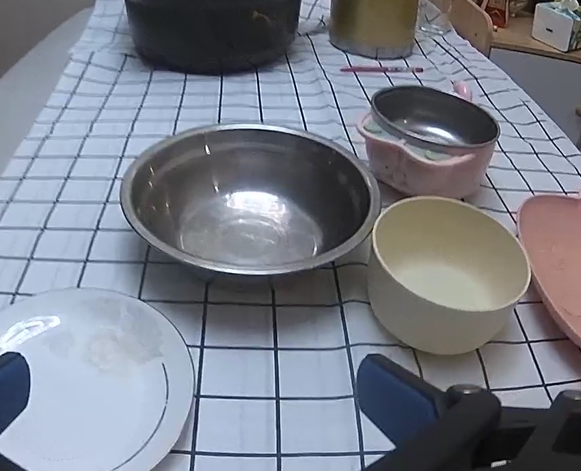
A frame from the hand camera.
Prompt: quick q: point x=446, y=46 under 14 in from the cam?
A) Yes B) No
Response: B

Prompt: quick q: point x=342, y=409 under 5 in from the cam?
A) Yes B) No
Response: B

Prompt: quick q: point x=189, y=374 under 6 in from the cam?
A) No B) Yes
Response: A

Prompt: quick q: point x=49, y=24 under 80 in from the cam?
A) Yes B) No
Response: A

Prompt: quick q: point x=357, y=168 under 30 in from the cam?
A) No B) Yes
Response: B

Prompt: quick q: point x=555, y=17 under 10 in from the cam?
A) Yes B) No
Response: B

